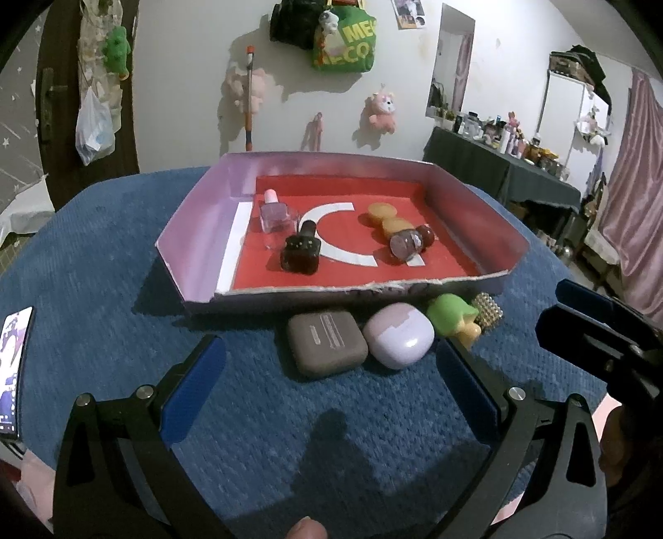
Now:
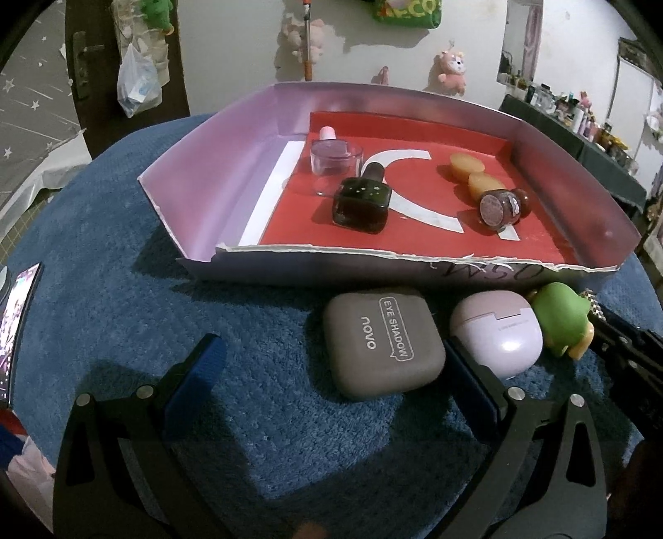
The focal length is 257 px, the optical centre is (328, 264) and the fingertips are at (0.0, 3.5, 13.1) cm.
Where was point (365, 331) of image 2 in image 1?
[313, 334]
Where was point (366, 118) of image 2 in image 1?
[301, 179]
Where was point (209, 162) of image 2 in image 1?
[190, 229]
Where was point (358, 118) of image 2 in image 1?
[294, 180]
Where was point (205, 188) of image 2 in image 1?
[189, 248]
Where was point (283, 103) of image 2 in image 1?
[234, 170]
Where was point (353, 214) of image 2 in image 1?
[295, 263]
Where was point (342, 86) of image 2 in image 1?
[280, 153]
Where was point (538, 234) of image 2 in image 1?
[443, 257]
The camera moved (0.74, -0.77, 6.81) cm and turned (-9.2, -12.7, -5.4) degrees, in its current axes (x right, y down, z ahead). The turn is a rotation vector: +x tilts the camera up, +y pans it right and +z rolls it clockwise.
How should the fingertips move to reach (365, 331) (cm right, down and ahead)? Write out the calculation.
Match in image 1: (313, 334)
Lens distortion: small
Without the rotation = (313, 334) rotated by (9.2, 12.7, 5.4) degrees = (365, 293)
Shift in y = 293 - 331 = -38 px
Pixels from centre = 293 - 264 = 29 px
Depth = (focal length * move down - pixels from centre * move ahead) / shift = (257 * (-0.77) - 29 * 6.81) / (-38) = (-197.89 - 197.49) / (-38) = -395.38 / (-38) = 10.4 cm
Right of the camera = (x - centre x) * depth / focal length = (365 - 328) * 10.4 / 257 = 1.5 cm
Down from the camera = (y - centre y) * depth / focal length = (331 - 264) * 10.4 / 257 = 2.7 cm
From the fingertips = (right, down, depth) - fingertips = (1.5, 2.7, 10.4) - (0.0, 3.5, 13.1) = (1.5, -0.8, -2.7) cm
Between the fingers? maybe
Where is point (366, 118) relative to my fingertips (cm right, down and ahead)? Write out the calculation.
Match in image 1: (301, 179)
Lens distortion: too large to triangulate
Depth by eye ≈ 25.1 cm
Right of the camera ≈ 4.2 cm
Down from the camera ≈ -16.4 cm
From the fingertips = (right, down, depth) - fingertips = (4.2, -16.4, 25.1) - (0.0, 3.5, 13.1) = (4.2, -19.9, 12.0) cm
Between the fingers? no
